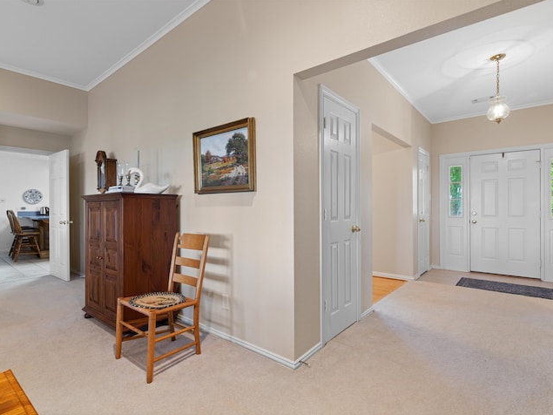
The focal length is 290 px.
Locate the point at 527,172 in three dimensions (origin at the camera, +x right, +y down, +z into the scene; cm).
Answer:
(417, -59, 489)

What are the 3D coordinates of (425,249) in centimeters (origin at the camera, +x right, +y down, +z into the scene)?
(271, 77, 536)

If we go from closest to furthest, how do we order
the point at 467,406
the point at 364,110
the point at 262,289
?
the point at 467,406 → the point at 262,289 → the point at 364,110

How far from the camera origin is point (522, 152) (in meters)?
4.93

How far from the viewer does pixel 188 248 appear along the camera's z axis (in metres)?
2.50

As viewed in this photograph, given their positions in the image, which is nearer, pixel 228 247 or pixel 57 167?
pixel 228 247

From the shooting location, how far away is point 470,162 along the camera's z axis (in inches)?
213

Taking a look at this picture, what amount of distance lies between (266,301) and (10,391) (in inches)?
59.4

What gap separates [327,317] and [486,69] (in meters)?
3.59

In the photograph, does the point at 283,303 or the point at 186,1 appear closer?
the point at 283,303

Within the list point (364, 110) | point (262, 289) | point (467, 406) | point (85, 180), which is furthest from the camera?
point (85, 180)

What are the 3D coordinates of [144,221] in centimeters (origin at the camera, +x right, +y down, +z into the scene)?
(-120, 12, 267)

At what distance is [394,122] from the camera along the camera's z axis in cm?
402

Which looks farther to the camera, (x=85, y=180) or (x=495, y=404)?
(x=85, y=180)

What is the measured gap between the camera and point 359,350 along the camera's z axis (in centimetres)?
238

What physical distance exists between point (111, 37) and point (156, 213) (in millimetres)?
2086

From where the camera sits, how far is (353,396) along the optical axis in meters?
1.80

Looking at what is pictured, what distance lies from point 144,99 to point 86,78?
157cm

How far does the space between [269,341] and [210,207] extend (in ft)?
4.06

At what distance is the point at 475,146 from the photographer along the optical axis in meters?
5.32

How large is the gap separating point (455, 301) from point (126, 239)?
383cm

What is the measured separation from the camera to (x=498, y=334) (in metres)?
2.72

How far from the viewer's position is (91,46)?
3.40 metres
